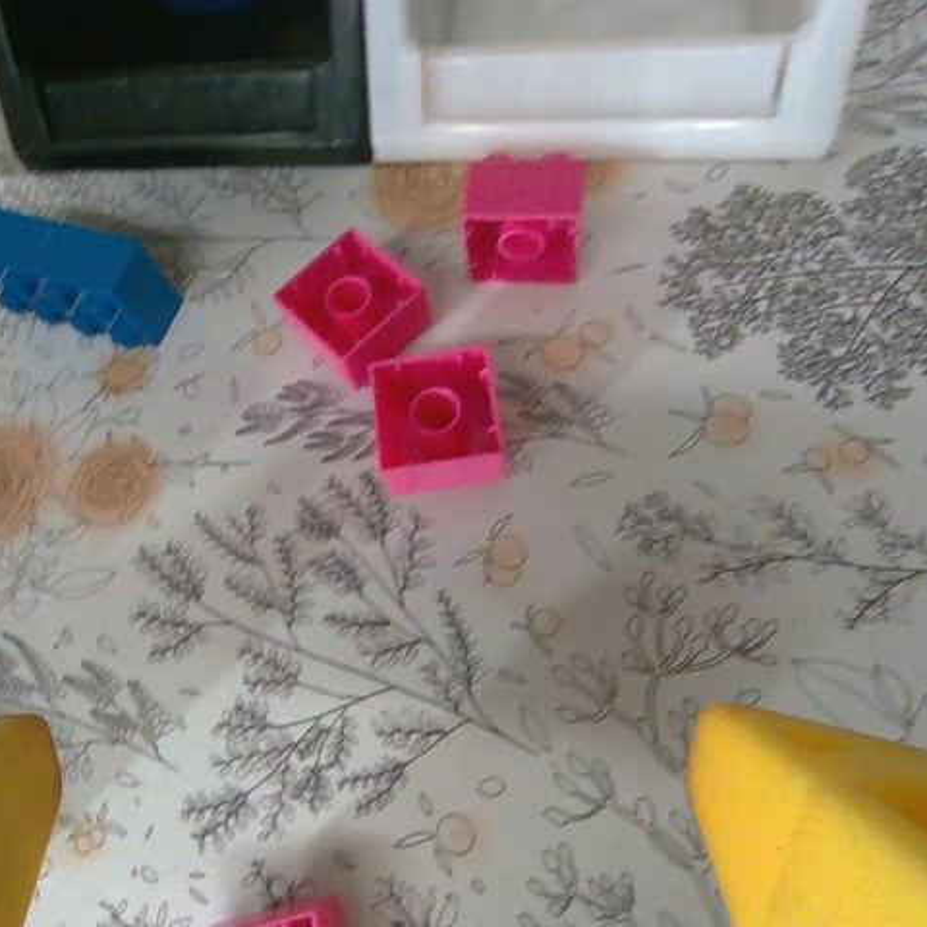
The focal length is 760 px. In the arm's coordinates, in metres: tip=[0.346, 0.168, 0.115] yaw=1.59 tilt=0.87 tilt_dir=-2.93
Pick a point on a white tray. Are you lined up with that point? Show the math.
White tray: at (472, 78)
Where the gripper would land if lowered vertically: (460, 769)
Offset right in the image: about 0.019 m
Offset up in the image: about 0.173 m
Image right, in the arm's axes = (cos(yaw), sin(yaw)) = (cos(1.59), sin(1.59)) = (-0.019, 1.000)
Image up, in the arm's axes = (-sin(yaw), cos(yaw)) = (-1.000, -0.019)
Move = offset right * image right + offset up * image up = 0.019 * (-0.019, 1.000) + 0.173 * (-1.000, -0.019) = (-0.173, 0.016) m
Target = tip + move = (0.346, 0.168) + (-0.173, 0.016) = (0.173, 0.184) m
Length of the move = sqrt((-0.173)^2 + 0.016^2) = 0.174 m
Lined up (within 0.02 m)? 0.174 >= 0.02, so no
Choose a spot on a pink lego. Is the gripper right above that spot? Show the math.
Pink lego: at (352, 304)
Where the gripper would land if lowered vertically: (460, 769)
Offset right in the image: about -0.021 m
Offset up in the image: about 0.124 m
Image right, in the arm's axes = (cos(yaw), sin(yaw)) = (cos(1.59), sin(1.59)) = (-0.019, 1.000)
Image up, in the arm's axes = (-sin(yaw), cos(yaw)) = (-1.000, -0.019)
Move = offset right * image right + offset up * image up = -0.021 * (-0.019, 1.000) + 0.124 * (-1.000, -0.019) = (-0.124, -0.023) m
Target = tip + move = (0.346, 0.168) + (-0.124, -0.023) = (0.222, 0.145) m
Length of the move = sqrt((-0.124)^2 + (-0.023)^2) = 0.126 m
Lined up (within 0.02 m)? 0.126 >= 0.02, so no
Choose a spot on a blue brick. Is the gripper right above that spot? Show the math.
Blue brick: at (95, 280)
Where the gripper would land if lowered vertically: (460, 769)
Offset right in the image: about -0.093 m
Offset up in the image: about 0.134 m
Image right, in the arm's axes = (cos(yaw), sin(yaw)) = (cos(1.59), sin(1.59)) = (-0.019, 1.000)
Image up, in the arm's axes = (-sin(yaw), cos(yaw)) = (-1.000, -0.019)
Move = offset right * image right + offset up * image up = -0.093 * (-0.019, 1.000) + 0.134 * (-1.000, -0.019) = (-0.132, -0.096) m
Target = tip + move = (0.346, 0.168) + (-0.132, -0.096) = (0.214, 0.072) m
Length of the move = sqrt((-0.132)^2 + (-0.096)^2) = 0.163 m
Lined up (within 0.02 m)? 0.163 >= 0.02, so no
